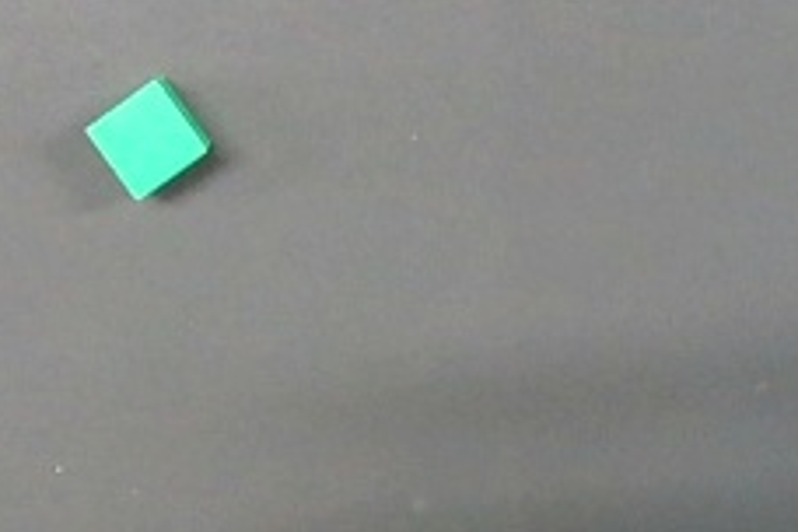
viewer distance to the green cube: 54.6 cm
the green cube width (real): 3.8 cm
